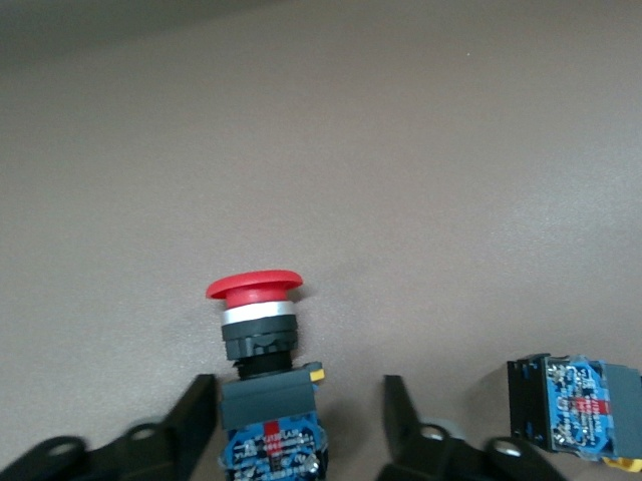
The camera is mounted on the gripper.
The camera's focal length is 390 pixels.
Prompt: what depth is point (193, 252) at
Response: Looks like 0.178 m.

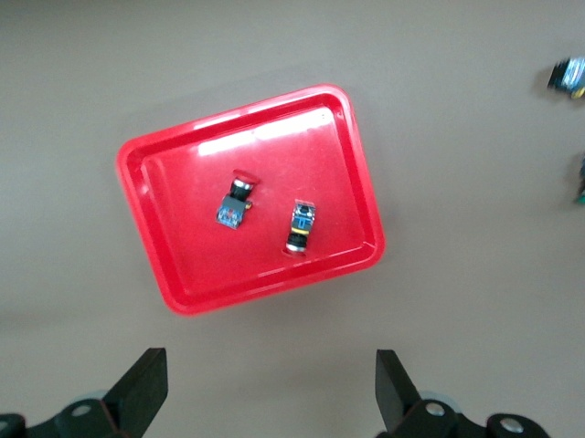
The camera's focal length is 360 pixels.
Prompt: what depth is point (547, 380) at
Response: Looks like 0.571 m.

